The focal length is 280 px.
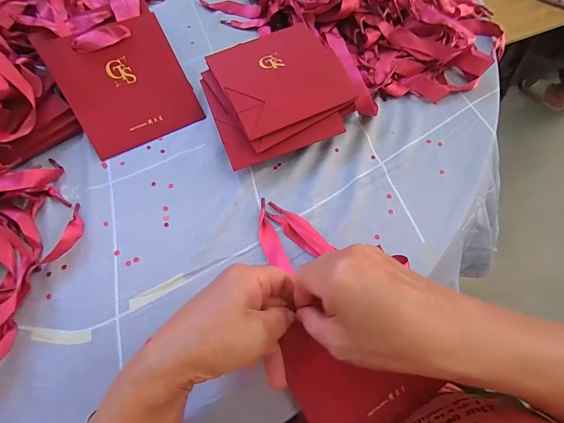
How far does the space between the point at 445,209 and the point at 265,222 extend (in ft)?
0.669

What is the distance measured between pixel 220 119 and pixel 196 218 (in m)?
0.119

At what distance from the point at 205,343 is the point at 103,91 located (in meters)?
0.336

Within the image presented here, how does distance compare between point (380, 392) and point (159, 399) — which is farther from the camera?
point (380, 392)

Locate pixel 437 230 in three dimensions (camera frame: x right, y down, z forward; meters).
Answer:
(0.172, 0.021, 0.310)

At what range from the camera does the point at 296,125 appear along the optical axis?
320 millimetres

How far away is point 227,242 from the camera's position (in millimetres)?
300

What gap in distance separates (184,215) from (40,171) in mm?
175

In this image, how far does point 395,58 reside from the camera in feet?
1.308

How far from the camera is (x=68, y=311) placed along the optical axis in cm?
27.5

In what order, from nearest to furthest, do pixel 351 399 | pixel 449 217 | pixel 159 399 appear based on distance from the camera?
1. pixel 159 399
2. pixel 351 399
3. pixel 449 217

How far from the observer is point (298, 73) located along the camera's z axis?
33.4cm

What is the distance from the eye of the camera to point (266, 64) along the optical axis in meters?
0.341

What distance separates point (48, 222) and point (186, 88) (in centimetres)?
22.9

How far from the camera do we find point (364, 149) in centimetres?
35.3

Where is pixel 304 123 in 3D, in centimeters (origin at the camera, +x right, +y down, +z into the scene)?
(2.6, -10.1, 32.2)

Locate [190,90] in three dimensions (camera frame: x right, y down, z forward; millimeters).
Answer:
(-122, -163, 377)

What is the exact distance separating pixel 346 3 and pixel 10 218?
0.487m

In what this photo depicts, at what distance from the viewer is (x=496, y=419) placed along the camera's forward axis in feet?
0.626

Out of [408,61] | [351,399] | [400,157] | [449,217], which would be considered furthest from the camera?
[408,61]

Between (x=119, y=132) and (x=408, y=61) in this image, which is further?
(x=408, y=61)

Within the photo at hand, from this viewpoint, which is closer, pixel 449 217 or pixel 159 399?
pixel 159 399

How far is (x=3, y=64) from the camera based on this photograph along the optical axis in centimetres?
32.1
